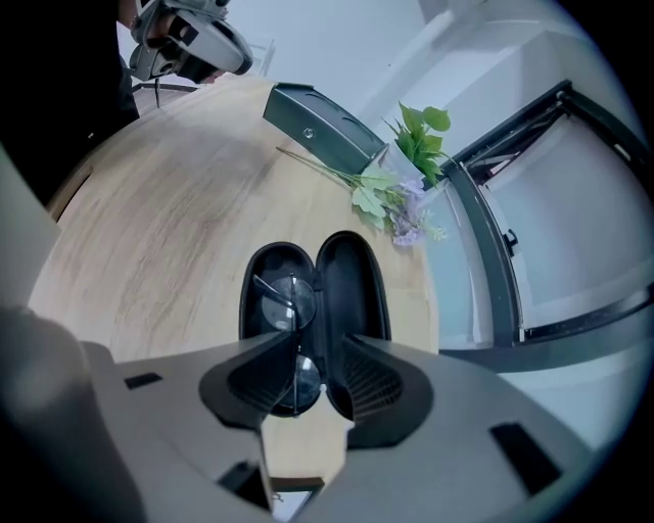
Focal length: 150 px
the open case near (352, 290) vs the spot at (296, 151) nearer = open case near (352, 290)
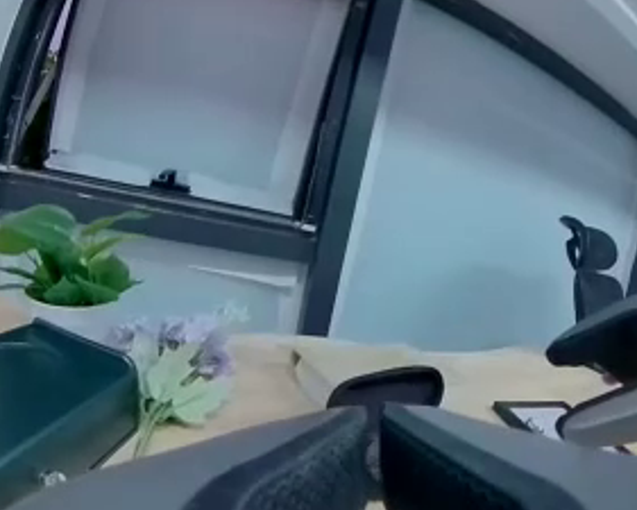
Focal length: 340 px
the case near (388, 388) vs the spot at (175, 41) nearer = case near (388, 388)
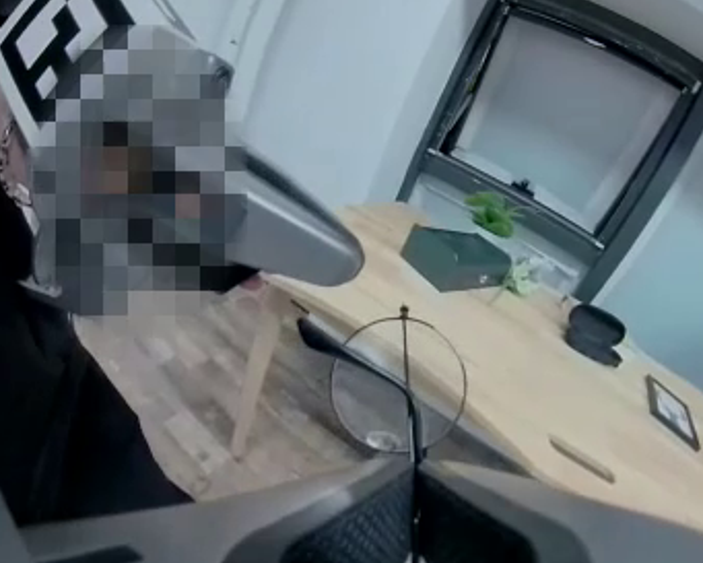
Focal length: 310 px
the spot at (442, 234) vs the spot at (242, 118) nearer = spot at (442, 234)
